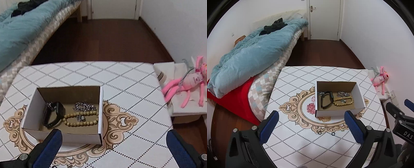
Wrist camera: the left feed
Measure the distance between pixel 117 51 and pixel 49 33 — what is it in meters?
0.728

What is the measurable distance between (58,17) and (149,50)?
100.1 centimetres

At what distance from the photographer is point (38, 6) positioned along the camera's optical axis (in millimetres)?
819

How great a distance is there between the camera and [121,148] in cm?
25.2

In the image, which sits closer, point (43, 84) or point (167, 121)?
point (167, 121)

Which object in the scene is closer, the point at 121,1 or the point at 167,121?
the point at 167,121

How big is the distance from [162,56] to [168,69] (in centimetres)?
55.2

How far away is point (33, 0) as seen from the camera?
3.411ft

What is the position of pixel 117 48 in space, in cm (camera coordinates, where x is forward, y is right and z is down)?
(133.0, 14.9, -39.3)

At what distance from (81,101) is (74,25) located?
6.290 feet

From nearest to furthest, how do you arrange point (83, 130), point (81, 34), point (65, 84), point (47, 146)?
point (47, 146), point (83, 130), point (65, 84), point (81, 34)

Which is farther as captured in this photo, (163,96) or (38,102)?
(163,96)

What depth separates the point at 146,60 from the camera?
3.857 ft

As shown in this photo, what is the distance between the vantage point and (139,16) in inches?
77.95

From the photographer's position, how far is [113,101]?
1.115 feet

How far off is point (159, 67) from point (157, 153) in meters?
0.670

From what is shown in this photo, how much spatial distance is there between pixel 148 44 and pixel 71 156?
1464 mm

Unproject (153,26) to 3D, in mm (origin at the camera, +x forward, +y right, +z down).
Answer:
(1471, 660, -789)

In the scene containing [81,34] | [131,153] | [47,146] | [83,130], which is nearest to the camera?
[47,146]

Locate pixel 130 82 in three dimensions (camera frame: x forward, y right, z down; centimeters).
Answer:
(38.5, 8.5, -0.4)

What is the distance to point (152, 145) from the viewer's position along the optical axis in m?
0.250

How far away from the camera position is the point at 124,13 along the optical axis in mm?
1958

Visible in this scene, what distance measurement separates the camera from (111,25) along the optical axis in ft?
5.951
